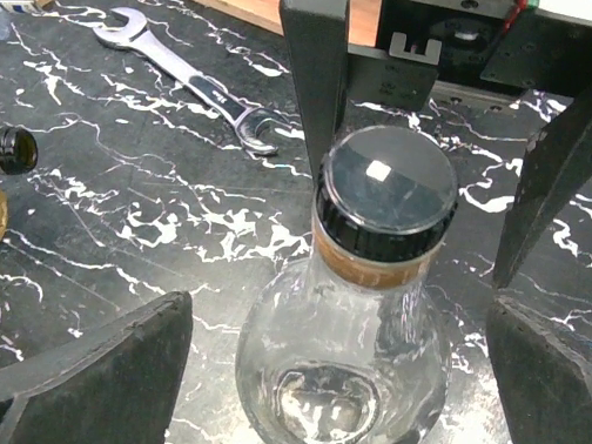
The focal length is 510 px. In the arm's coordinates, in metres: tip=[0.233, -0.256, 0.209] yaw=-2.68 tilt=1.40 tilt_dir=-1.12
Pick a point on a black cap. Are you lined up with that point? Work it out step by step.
Black cap: at (387, 183)
Going straight down, the gripper lands at: (337, 304)
Error right in the picture ≈ 0.005 m
Error up in the picture ≈ 0.000 m
Picture right, in the arm's axes = (cos(yaw), sin(yaw)) = (cos(-2.68), sin(-2.68)) = (-0.895, -0.445)
Picture up, in the arm's axes = (-sin(yaw), cos(yaw)) = (0.445, -0.895)
Move = error right × picture right + error up × picture up = 0.005 × (-0.895, -0.445) + 0.000 × (0.445, -0.895) = (-0.004, -0.002) m
Target = tip + move = (0.233, -0.256) + (-0.004, -0.002) = (0.229, -0.258) m
Distance to move = √((-0.004)² + (-0.002)²) = 0.004 m
Lined up (within 0.02 m)? 0.004 < 0.02, so yes
